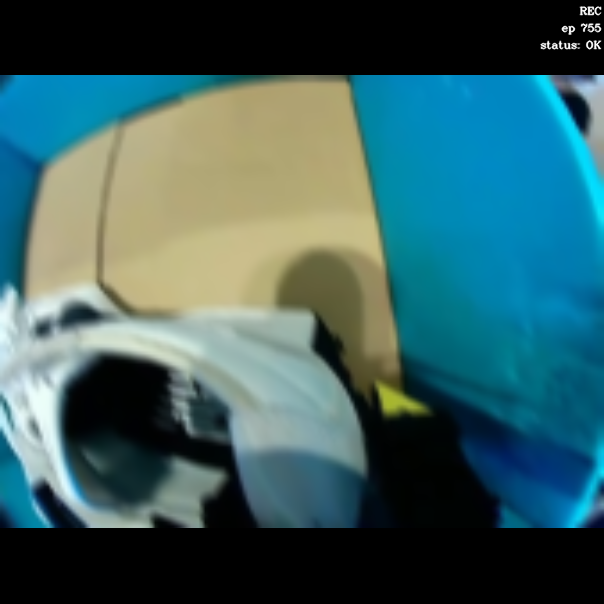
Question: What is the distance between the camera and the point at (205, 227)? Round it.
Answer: about 16 cm

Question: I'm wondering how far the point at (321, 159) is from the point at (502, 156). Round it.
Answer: about 13 cm

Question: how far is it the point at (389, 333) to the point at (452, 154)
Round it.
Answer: about 11 cm

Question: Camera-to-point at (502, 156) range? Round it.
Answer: about 5 cm

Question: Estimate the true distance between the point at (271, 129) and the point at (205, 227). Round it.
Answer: about 8 cm

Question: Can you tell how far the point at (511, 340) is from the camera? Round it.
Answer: about 6 cm

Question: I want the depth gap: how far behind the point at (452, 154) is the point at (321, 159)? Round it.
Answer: about 9 cm

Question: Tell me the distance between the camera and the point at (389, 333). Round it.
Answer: about 16 cm

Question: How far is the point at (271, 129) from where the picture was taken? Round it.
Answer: about 16 cm

